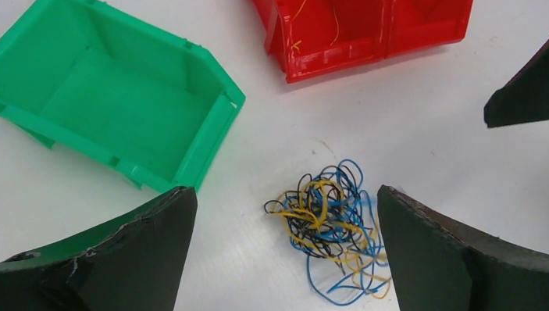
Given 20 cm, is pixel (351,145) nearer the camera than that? No
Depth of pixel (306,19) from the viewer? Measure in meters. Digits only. 0.41
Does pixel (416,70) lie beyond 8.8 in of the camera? Yes
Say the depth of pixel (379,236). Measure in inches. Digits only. 13
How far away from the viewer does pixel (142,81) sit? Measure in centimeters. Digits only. 35
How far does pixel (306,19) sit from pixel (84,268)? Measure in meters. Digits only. 0.40
